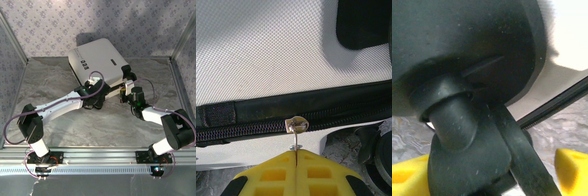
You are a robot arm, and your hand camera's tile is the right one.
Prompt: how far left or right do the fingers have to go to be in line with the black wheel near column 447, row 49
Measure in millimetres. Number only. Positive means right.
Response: -19

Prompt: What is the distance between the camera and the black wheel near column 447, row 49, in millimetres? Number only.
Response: 55

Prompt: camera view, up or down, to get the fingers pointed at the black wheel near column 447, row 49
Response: up

